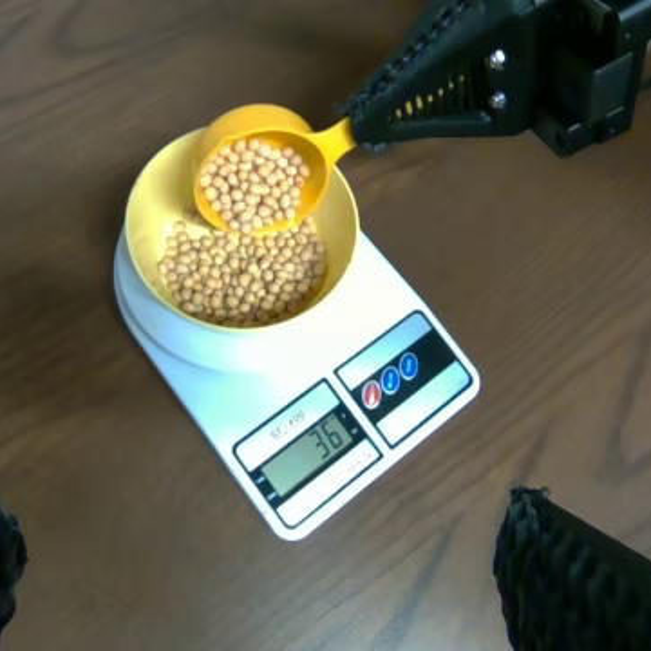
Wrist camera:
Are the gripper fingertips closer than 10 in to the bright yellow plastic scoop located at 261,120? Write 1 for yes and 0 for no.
1

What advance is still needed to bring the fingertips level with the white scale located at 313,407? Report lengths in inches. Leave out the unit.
8

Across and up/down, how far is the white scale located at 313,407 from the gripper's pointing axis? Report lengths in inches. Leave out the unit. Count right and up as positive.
1, -5

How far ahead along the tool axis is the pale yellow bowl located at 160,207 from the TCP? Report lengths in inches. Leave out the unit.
10

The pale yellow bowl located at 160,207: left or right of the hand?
left

